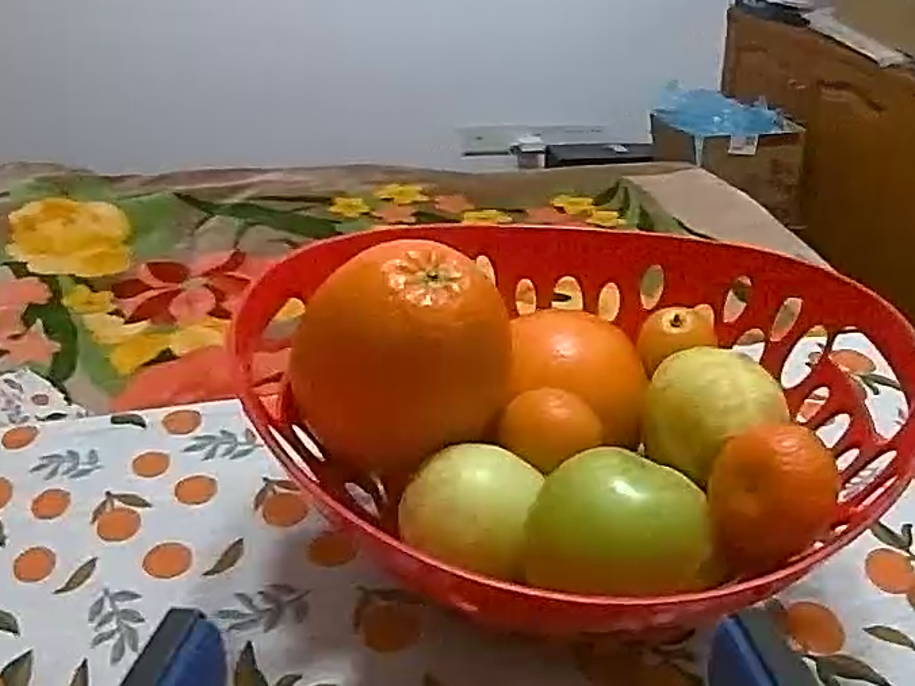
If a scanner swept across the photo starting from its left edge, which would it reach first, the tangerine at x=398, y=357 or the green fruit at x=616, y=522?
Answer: The tangerine.
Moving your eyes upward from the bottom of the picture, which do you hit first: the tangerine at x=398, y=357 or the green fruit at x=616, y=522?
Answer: The green fruit.
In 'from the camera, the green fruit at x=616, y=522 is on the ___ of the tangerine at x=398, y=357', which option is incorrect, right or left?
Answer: Left.
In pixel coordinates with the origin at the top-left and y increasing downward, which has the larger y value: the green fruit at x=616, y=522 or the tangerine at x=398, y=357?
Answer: The green fruit.
